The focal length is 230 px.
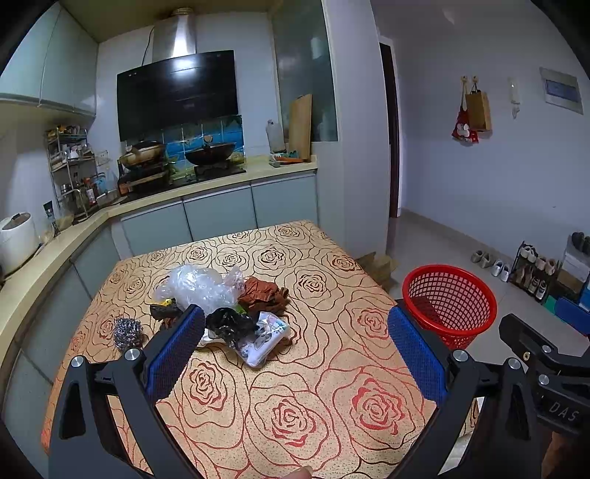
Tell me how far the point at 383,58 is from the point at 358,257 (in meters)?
2.146

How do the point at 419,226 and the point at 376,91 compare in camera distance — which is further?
the point at 419,226

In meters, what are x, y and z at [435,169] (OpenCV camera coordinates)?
(1.394, -0.749, 1.849)

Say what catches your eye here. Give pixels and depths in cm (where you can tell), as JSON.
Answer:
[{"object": "rose-patterned table", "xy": [332, 369], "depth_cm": 25.8}, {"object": "clear plastic bag", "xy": [199, 284]}, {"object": "brown rag", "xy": [264, 293], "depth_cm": 34.1}, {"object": "steel scourer", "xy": [127, 332], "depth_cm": 27.6}, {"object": "cardboard box", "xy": [380, 264], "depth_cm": 123.3}, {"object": "white printed packet", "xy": [264, 337], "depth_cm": 27.0}]

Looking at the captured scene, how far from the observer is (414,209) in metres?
2.287

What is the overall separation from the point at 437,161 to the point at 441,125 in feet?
1.229

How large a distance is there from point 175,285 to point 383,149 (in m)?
1.143

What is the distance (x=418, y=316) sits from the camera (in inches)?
12.53

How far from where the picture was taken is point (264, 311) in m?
0.309

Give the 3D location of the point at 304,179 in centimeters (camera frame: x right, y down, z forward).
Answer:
(5.2, -37.0, 124.7)

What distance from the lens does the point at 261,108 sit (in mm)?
1471

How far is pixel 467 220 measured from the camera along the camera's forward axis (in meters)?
1.672

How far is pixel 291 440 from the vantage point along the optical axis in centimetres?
17.4

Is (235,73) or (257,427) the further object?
(235,73)

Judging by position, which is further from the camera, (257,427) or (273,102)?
(273,102)

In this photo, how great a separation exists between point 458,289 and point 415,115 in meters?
2.183

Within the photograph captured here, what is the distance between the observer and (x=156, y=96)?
1049 mm

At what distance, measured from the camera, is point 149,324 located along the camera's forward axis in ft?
1.122
